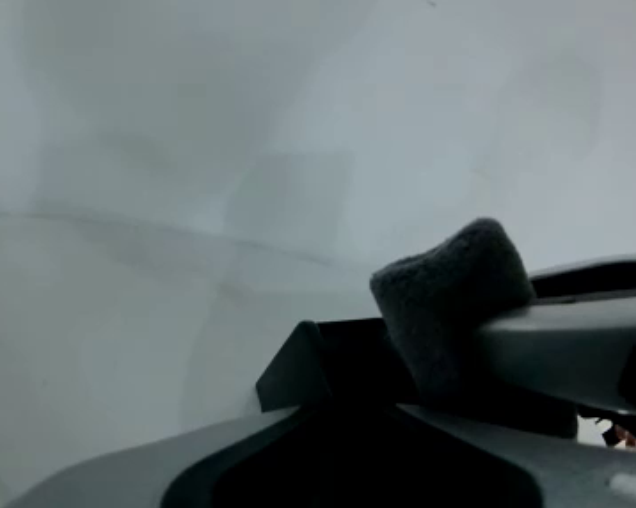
Q: which one closer to camera, the spot at column 182, row 112 or the spot at column 187, row 261?
A: The spot at column 182, row 112.
Q: Tell me the distance from the viewpoint to the spot at column 588, row 315.
A: 53 mm.
Q: Give the depth of the spot at column 219, row 304 relative to the camera.
A: 206 mm.
Q: Need depth of the spot at column 288, row 123 from the camera.
A: 199 mm.
Q: What's the z-distance of the spot at column 237, row 153 from the camera?
A: 204 mm.
Q: What's the spatial distance between the spot at column 237, row 153 and the spot at column 413, row 91?
A: 150 mm.
